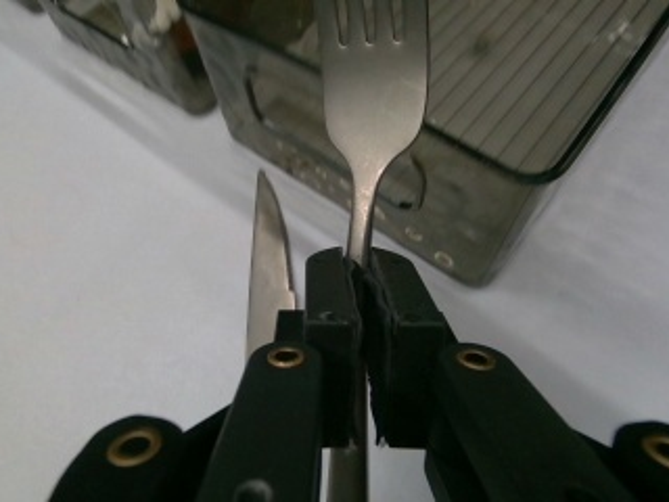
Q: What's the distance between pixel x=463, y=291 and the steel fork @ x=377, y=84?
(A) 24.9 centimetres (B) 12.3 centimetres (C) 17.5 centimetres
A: B
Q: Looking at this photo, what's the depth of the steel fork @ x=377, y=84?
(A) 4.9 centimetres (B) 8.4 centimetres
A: B
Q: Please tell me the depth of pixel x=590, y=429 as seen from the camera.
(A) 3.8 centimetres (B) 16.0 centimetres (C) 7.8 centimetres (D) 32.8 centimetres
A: B
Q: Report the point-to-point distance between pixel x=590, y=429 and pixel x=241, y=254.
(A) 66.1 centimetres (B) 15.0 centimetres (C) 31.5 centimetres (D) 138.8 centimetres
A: B
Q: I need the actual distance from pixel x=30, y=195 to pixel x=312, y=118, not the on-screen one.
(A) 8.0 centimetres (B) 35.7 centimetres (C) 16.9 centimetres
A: C
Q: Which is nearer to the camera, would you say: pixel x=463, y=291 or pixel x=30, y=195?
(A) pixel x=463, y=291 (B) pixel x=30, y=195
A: A
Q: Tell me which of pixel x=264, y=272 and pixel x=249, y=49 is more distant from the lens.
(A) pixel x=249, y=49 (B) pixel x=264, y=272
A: B
